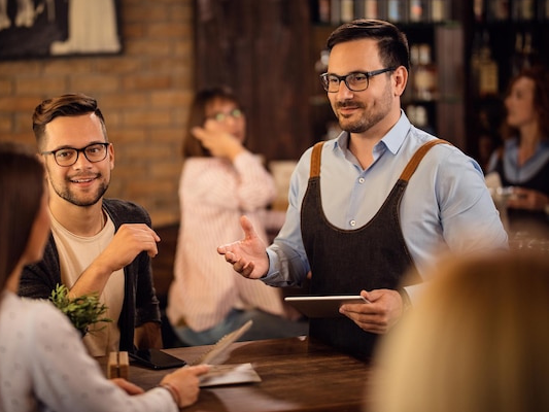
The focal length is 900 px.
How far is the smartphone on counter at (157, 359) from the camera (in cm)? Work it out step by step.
Endpoints: (130, 361), (184, 361)
Actual size ≈ 14.1 cm
Size in the image = 184 - 130 = 54 px
Depth = focal length × actual size / size in the image = 900 × 14.1 / 54 = 235.0 cm
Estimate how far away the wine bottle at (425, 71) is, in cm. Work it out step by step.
Endpoints: (422, 43), (426, 100)
Actual size ≈ 39.5 cm
Size in the image = √((426 - 422)² + (100 - 43)²) = 57 px
Depth = focal length × actual size / size in the image = 900 × 39.5 / 57 = 623.7 cm
